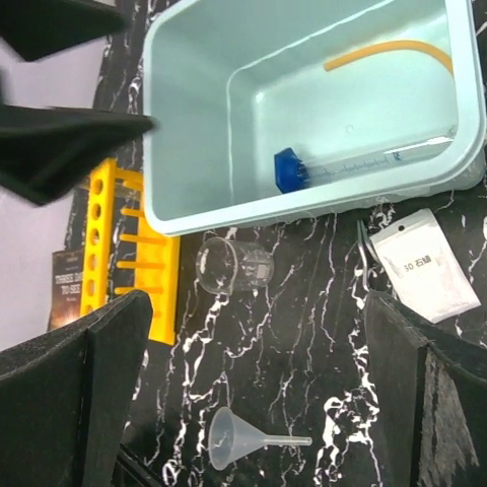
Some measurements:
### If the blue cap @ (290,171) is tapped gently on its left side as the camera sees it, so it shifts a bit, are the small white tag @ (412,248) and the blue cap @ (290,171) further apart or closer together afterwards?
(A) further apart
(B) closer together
B

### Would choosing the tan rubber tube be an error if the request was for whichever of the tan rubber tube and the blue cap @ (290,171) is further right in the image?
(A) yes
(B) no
B

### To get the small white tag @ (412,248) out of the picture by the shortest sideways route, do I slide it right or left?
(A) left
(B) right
B

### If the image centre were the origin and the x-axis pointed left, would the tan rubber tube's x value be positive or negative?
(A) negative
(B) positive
A

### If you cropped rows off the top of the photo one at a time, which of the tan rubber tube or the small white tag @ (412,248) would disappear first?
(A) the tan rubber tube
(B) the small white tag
A

